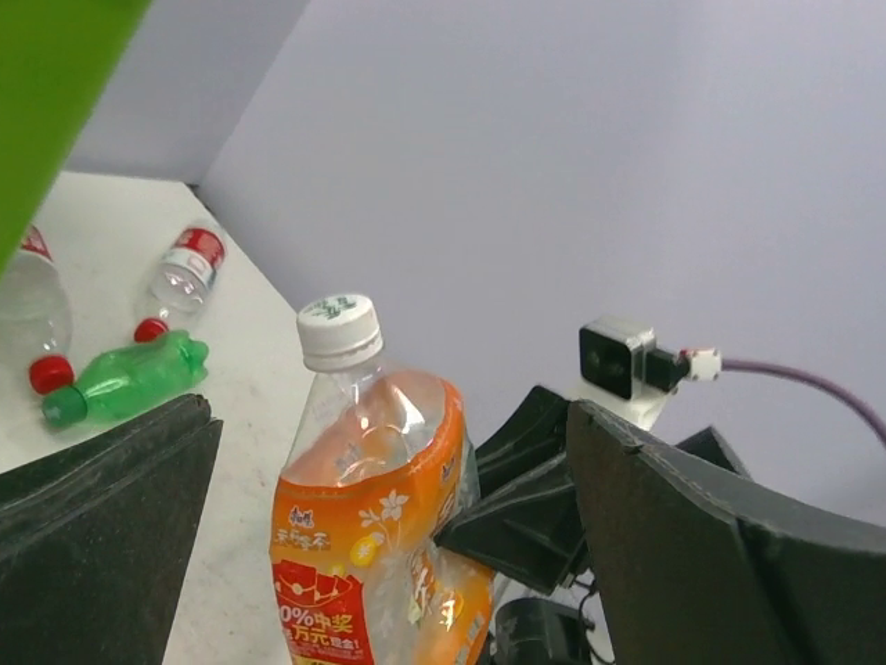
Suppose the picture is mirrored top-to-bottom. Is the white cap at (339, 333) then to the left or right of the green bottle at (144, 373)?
right
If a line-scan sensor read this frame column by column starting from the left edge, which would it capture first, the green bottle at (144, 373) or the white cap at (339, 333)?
the green bottle
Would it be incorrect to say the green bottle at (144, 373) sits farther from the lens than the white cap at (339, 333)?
no
